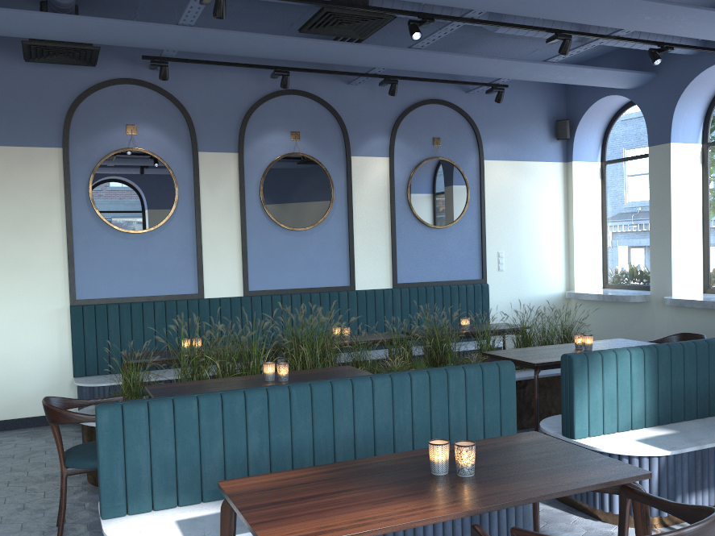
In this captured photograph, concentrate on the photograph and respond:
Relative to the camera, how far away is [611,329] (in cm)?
872

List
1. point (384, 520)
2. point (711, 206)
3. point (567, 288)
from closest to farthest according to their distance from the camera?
point (384, 520)
point (711, 206)
point (567, 288)

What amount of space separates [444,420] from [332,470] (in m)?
1.19

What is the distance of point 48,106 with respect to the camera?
695 cm

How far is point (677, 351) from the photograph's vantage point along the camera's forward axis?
445 centimetres

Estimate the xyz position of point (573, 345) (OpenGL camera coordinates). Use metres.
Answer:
(1.81, -0.65, -5.93)

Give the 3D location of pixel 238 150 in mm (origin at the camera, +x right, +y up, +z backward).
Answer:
(-1269, 1252, -7670)

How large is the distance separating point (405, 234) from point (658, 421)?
447cm

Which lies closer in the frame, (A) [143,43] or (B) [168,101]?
(A) [143,43]

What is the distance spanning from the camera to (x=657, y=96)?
26.1 ft

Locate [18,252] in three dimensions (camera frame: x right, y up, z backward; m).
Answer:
(-3.21, 0.14, -6.85)

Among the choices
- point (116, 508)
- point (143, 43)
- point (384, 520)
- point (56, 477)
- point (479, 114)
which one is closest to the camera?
point (384, 520)

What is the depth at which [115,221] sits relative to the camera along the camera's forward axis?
23.6ft

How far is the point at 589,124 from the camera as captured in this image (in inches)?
363

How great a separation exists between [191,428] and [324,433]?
65 centimetres

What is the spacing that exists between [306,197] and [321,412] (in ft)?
15.4

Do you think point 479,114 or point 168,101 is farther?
point 479,114

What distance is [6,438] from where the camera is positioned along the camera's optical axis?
21.3 ft

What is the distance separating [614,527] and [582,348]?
1.97 meters

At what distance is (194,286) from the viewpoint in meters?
7.50

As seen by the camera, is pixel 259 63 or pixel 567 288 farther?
pixel 567 288

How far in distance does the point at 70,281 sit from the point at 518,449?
5.38m

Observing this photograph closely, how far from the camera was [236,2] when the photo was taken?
6621 millimetres
